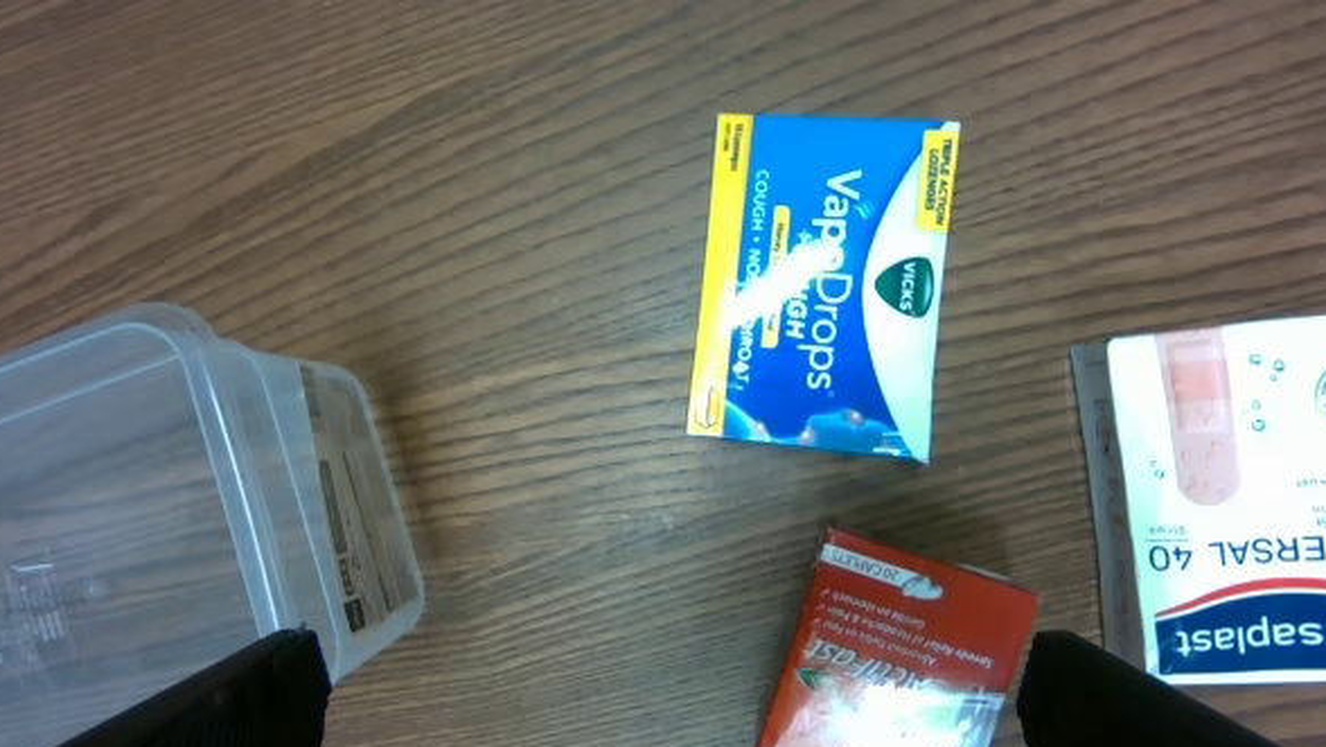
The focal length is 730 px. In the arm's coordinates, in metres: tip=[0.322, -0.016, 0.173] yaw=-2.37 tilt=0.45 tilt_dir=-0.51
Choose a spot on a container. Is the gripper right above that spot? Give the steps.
Container: pixel (177, 517)
Spot straight below the gripper: (730, 499)
Gap right in the image: about -0.237 m
Gap up in the image: about -0.015 m
Image right, in the arm's axes = (cos(yaw), sin(yaw)) = (cos(-2.37), sin(-2.37)) = (-0.717, -0.697)
Image up, in the arm's axes = (-sin(yaw), cos(yaw)) = (0.697, -0.717)
Move = gap right * image right + gap up * image up = -0.237 * (-0.717, -0.697) + (-0.015) * (0.697, -0.717) = (0.159, 0.176) m
Target = tip + move = (0.322, -0.016) + (0.159, 0.176) = (0.481, 0.160) m
Distance to move = sqrt(0.159^2 + 0.176^2) = 0.237 m
Lined up (within 0.02 m)? 0.237 >= 0.02, so no
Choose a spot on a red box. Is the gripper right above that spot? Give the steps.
Red box: pixel (912, 633)
Spot straight below the gripper: (730, 499)
Gap right in the image: about 0.061 m
Gap up in the image: about -0.037 m
Image right, in the arm's axes = (cos(yaw), sin(yaw)) = (cos(-2.37), sin(-2.37)) = (-0.717, -0.697)
Image up, in the arm's axes = (-sin(yaw), cos(yaw)) = (0.697, -0.717)
Move = gap right * image right + gap up * image up = 0.061 * (-0.717, -0.697) + (-0.037) * (0.697, -0.717) = (-0.070, -0.016) m
Target = tip + move = (0.322, -0.016) + (-0.070, -0.016) = (0.252, -0.032) m
Distance to move = sqrt((-0.070)^2 + (-0.016)^2) = 0.072 m
Lined up (within 0.02 m)? 0.072 >= 0.02, so no
